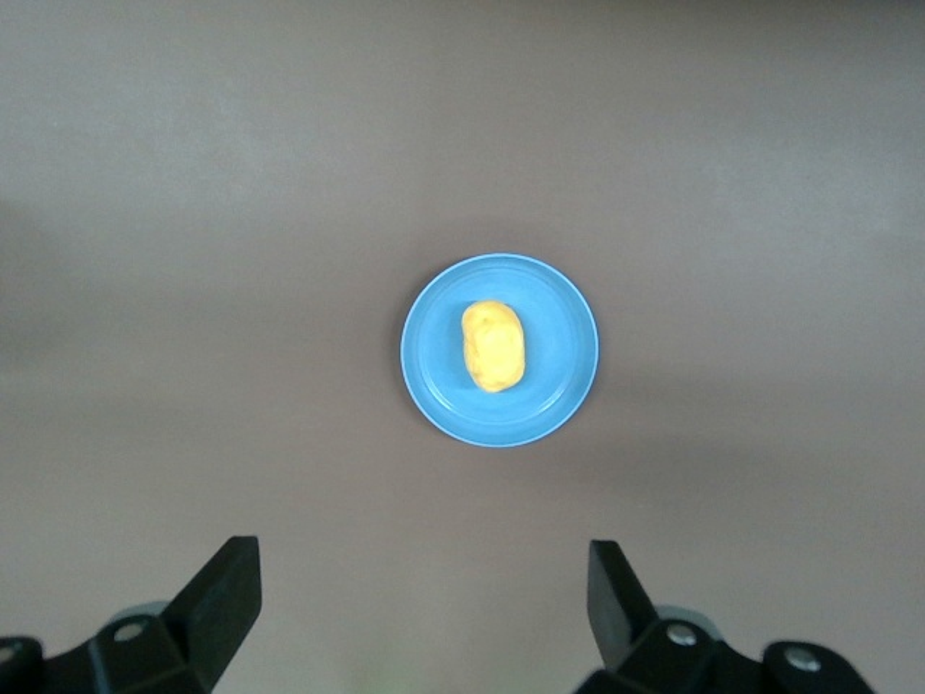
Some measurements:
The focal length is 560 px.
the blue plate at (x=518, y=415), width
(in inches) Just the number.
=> 7.7
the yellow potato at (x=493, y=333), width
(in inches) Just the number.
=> 2.3
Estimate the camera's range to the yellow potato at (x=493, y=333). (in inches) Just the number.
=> 20.9
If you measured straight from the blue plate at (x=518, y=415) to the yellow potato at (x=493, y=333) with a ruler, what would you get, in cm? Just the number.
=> 10.6
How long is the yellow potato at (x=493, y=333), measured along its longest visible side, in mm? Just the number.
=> 87
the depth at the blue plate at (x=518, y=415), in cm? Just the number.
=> 58.8
